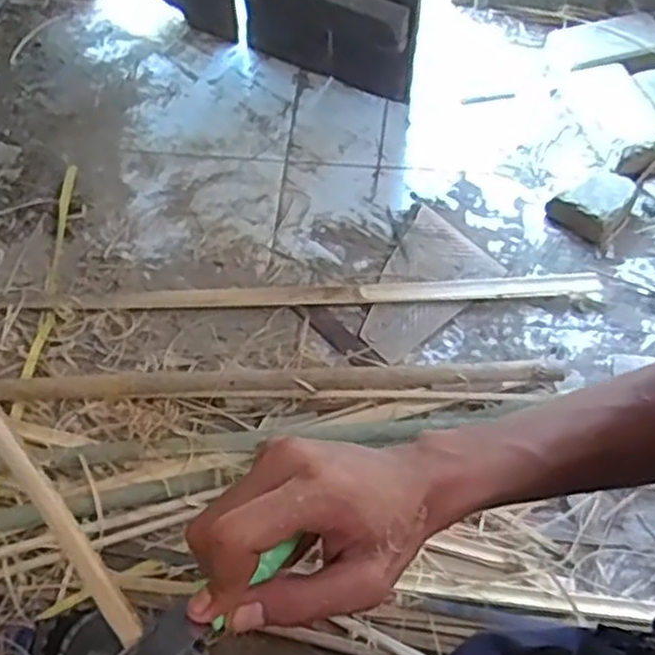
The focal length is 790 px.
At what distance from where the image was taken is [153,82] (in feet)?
4.918

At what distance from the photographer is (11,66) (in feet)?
5.097

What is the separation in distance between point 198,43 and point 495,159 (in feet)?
2.137

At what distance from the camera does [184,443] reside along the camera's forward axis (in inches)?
40.51

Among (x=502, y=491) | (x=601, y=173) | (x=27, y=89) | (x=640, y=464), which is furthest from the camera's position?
(x=27, y=89)

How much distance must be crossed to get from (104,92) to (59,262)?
1.363 feet

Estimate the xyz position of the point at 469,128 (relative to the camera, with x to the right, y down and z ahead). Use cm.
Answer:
(25.9, -36.3, 144.5)

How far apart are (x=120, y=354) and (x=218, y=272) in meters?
0.204

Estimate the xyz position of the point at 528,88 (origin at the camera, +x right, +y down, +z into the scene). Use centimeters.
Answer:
(38.6, -45.8, 151.7)

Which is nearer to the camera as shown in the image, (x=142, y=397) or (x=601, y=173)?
(x=142, y=397)

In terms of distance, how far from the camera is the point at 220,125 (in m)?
1.439

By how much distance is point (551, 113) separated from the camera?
4.876ft

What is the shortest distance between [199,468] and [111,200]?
1.774 feet

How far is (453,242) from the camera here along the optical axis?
1.282 metres

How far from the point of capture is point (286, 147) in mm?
1417

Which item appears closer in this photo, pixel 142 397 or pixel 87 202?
pixel 142 397

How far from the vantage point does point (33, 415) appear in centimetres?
108.5

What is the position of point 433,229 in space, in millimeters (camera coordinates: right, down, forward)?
(174, -160, 1297)

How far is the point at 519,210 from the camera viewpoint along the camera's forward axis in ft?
4.389

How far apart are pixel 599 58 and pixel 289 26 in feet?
1.919

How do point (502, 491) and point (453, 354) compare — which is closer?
point (502, 491)

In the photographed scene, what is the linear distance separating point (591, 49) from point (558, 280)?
0.547 m

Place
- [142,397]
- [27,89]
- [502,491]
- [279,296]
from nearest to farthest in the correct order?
[502,491], [142,397], [279,296], [27,89]
